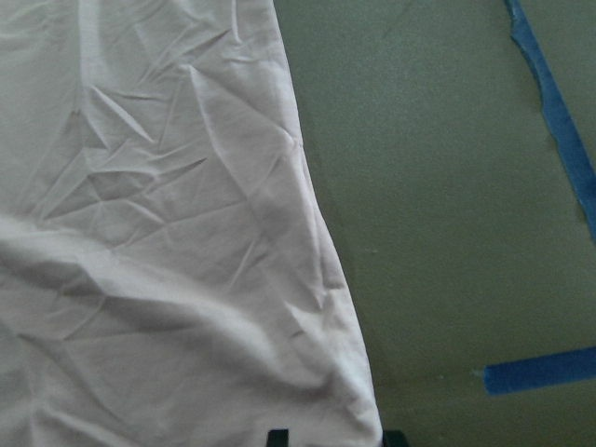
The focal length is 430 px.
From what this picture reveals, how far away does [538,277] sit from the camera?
0.532ft

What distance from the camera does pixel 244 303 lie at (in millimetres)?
179

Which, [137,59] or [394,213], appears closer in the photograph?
[394,213]

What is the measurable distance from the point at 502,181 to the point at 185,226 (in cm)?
13.7

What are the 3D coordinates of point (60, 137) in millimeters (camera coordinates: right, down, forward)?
(-125, -44, 225)

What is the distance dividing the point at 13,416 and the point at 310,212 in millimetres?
153

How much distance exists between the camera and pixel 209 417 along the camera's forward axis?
0.549 ft

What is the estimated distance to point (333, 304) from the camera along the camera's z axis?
6.76 inches

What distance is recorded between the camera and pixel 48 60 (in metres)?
0.245

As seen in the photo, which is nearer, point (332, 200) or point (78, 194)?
point (332, 200)

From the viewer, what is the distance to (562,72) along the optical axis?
0.186m

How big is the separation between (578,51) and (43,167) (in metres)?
0.260

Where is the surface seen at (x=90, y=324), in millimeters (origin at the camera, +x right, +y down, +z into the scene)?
(-91, 45, 189)

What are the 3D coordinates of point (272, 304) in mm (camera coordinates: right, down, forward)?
(-11, 34, 176)

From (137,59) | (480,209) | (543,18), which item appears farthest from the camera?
(137,59)

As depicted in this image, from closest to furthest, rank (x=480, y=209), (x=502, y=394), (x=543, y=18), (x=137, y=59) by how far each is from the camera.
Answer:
(x=502, y=394) < (x=480, y=209) < (x=543, y=18) < (x=137, y=59)

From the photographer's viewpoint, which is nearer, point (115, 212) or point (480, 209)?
point (480, 209)

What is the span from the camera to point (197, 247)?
191 mm

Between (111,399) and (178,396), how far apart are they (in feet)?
0.096

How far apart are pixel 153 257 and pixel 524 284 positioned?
154 millimetres

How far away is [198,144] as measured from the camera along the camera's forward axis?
8.17 inches

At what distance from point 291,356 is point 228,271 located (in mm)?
45

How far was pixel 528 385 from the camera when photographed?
0.497ft
